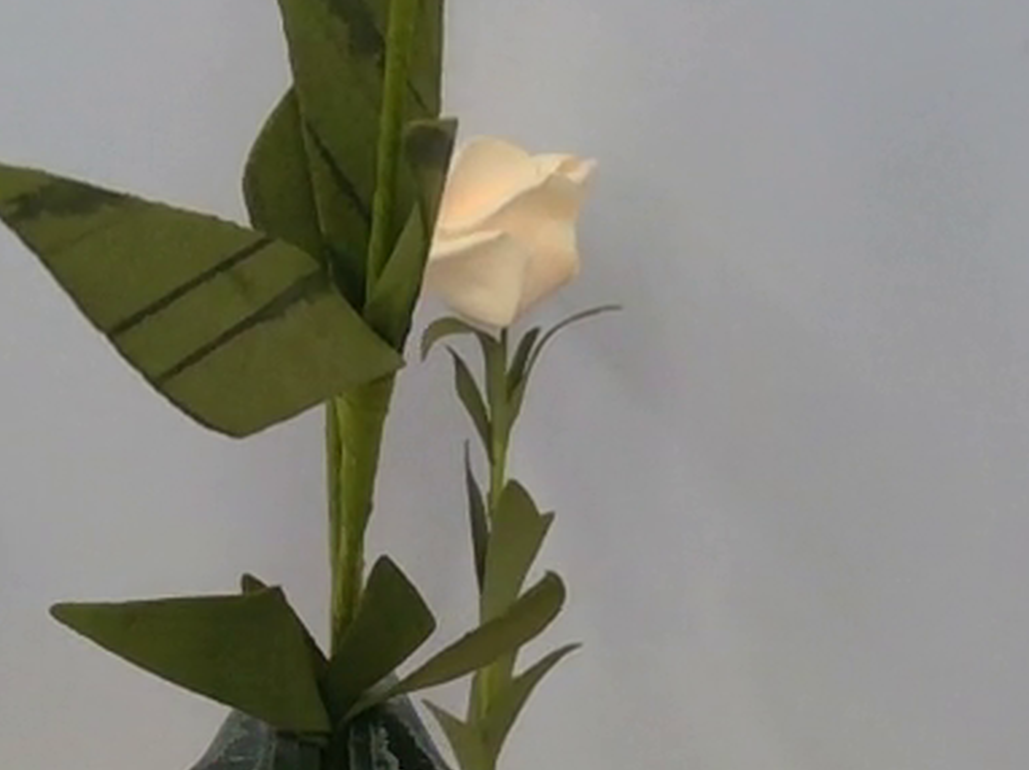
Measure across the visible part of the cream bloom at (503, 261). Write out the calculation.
Actual size ≈ 3.8 cm
Edge pixels: (489, 326), (527, 155)
Size in pixels = √((527 − 489)² + (326 − 155)²) = 175 px
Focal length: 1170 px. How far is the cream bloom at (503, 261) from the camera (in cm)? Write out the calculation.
Distance = focal length × actual size / size in pixels = 1170 × 3.8 / 175 = 25.4 cm
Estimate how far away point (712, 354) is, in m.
0.32
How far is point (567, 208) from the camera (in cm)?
25.1
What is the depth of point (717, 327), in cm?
31.9
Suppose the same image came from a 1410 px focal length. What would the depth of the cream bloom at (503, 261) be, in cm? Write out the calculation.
Distance = focal length × actual size / size in pixels = 1410 × 3.8 / 175 = 30.6 cm
